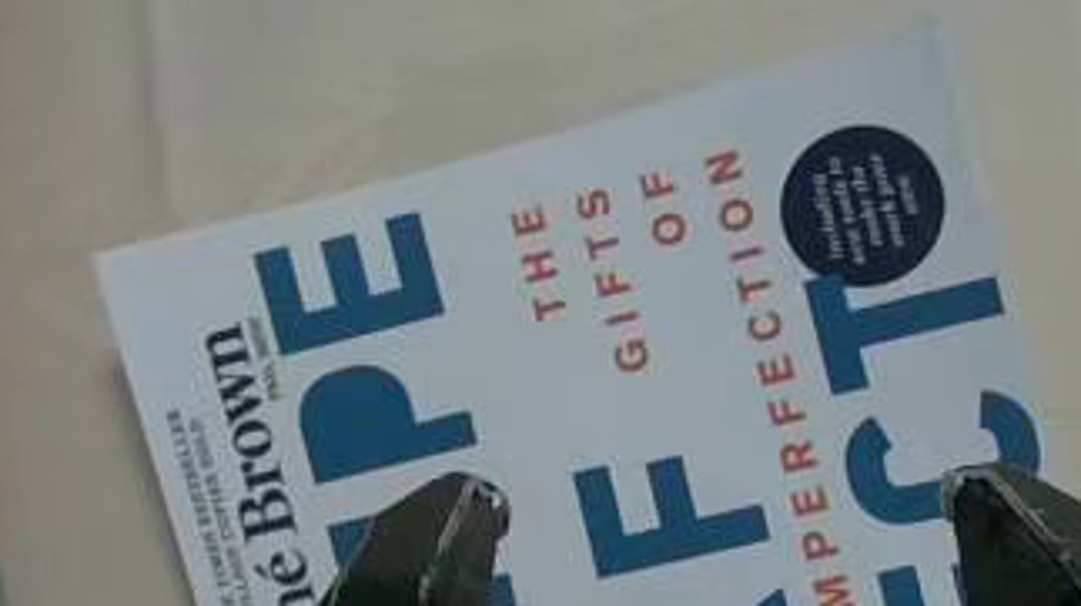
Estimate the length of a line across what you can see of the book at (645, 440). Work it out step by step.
Real size ≈ 20.3 cm
Opposite edges: (187, 569), (1021, 335)
Size in the image = √((1021 - 187)² + (569 - 335)²) = 866 px
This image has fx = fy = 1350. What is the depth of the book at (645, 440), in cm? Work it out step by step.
Depth = focal length · real size / size in the image = 1350 · 20.3 / 866 = 31.6 cm
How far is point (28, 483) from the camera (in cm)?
37.0
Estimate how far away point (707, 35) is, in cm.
38.8
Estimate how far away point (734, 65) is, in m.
0.381
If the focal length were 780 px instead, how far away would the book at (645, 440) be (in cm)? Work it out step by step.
Depth = focal length · real size / size in the image = 780 · 20.3 / 866 = 18.3 cm
